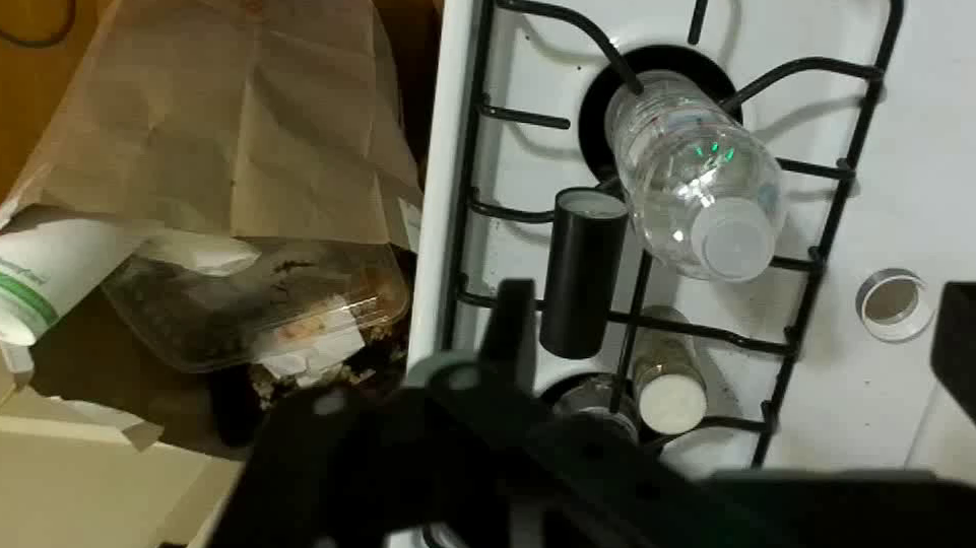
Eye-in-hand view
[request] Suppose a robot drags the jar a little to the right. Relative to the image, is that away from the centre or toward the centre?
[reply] away from the centre
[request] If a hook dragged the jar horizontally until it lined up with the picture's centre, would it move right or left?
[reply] left
